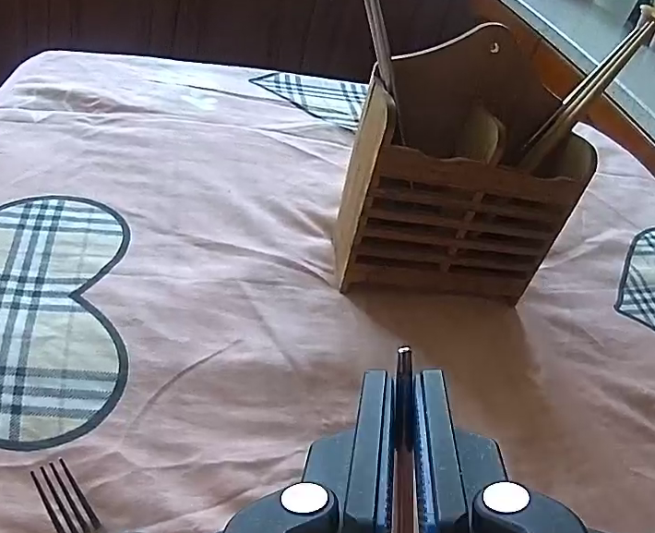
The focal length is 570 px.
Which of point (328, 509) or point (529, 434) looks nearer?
point (328, 509)

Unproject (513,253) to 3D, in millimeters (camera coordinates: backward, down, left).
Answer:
(-388, -9, -131)

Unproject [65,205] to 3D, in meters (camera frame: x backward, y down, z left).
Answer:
(-0.394, -0.043, 0.198)

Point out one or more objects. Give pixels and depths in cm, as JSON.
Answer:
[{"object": "table", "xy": [229, 165], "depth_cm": 47.2}, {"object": "wooden utensil holder", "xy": [457, 227], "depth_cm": 36.6}]

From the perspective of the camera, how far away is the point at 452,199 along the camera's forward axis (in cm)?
35.0

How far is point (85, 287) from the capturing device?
342 millimetres

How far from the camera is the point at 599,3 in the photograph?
1259 mm

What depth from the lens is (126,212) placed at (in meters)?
0.405

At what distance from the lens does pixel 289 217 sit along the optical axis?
0.438m

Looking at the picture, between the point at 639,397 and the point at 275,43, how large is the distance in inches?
51.86

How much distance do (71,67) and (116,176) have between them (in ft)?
0.693

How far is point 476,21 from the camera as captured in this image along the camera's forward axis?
1275 mm

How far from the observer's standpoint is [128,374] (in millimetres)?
304

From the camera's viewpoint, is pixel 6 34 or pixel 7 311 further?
pixel 6 34

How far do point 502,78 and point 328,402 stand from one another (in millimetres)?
240

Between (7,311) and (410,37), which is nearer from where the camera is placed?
(7,311)

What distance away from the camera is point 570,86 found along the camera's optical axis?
3.025 ft

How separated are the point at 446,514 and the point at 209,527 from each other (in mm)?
214
